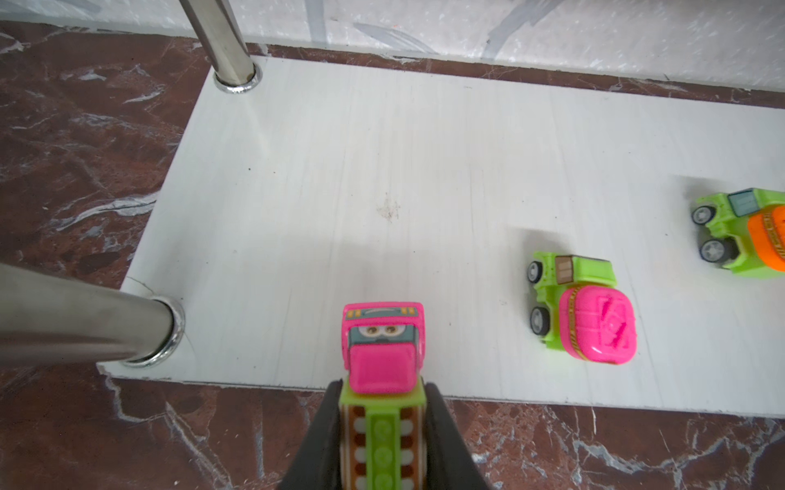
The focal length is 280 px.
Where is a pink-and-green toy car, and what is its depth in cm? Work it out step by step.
Pixel: (584, 322)
Endpoints: (576, 357), (587, 258)
Span in pixels = √((587 - 576)² + (357 - 258)²) = 100 px
True span ≈ 4.1 cm
Depth = focal length · true span / span in pixels = 280 · 4.1 / 100 = 11.5 cm
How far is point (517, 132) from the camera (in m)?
0.187
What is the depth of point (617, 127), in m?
0.194
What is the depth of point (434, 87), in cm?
19.7
